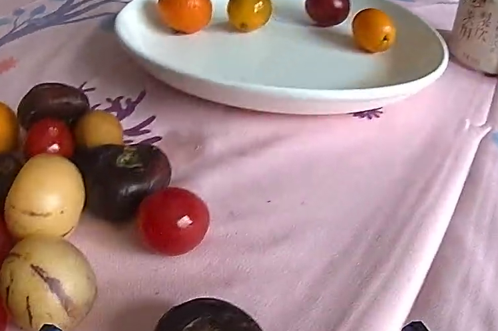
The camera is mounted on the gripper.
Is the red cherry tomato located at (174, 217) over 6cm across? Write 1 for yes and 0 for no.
0

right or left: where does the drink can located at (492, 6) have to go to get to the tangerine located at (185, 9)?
left

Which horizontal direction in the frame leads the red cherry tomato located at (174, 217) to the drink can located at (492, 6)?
right

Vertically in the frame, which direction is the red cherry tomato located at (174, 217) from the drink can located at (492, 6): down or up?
down

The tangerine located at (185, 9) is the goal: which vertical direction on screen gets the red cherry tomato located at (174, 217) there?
up

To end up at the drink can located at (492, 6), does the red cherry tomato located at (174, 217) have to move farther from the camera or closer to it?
farther

